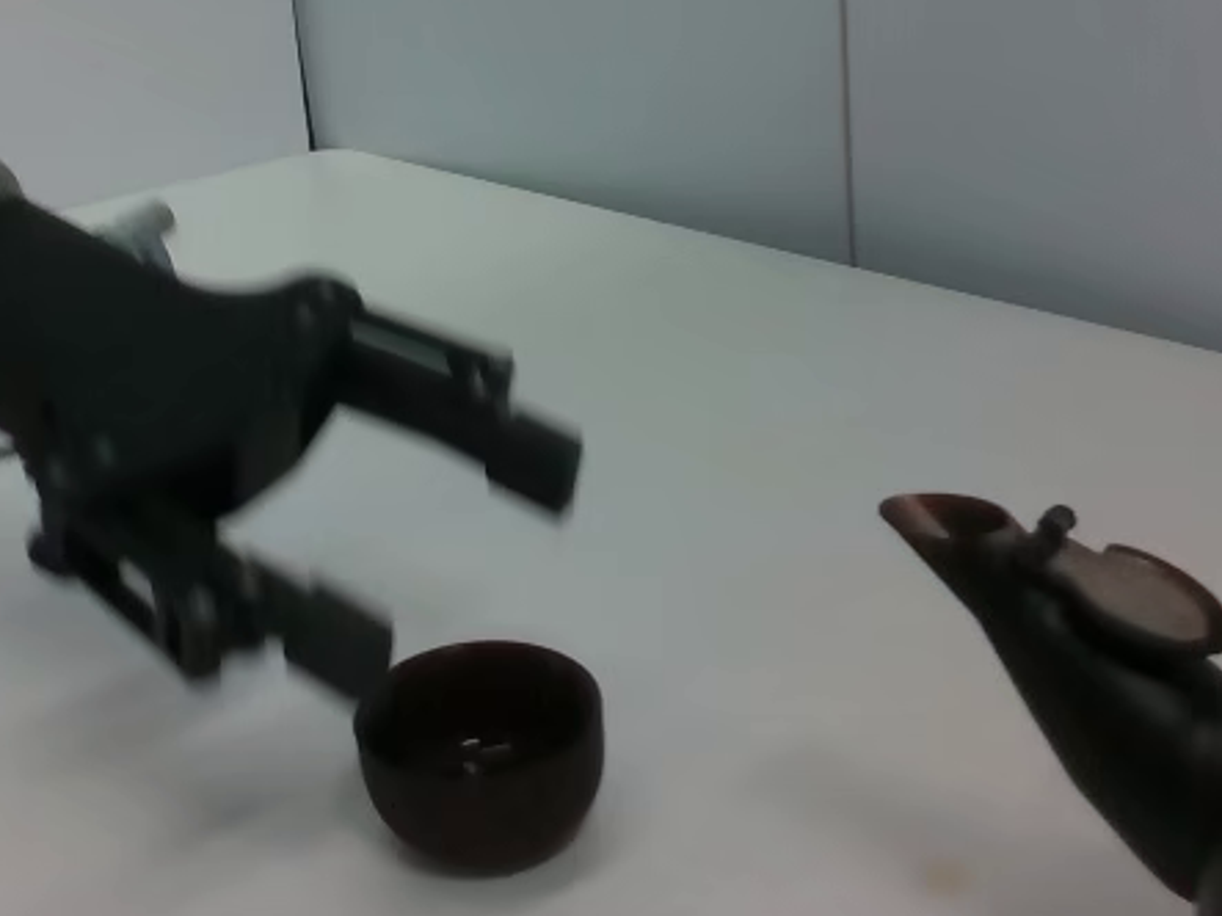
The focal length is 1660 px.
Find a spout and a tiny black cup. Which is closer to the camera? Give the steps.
Spout: pixel (1143, 721), depth ≈ 24.5 cm
Tiny black cup: pixel (481, 738), depth ≈ 36.4 cm
Compare the depths: 24.5 < 36.4
Closer: spout
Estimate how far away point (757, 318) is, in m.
0.643
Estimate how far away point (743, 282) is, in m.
0.686
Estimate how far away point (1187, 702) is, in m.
0.244
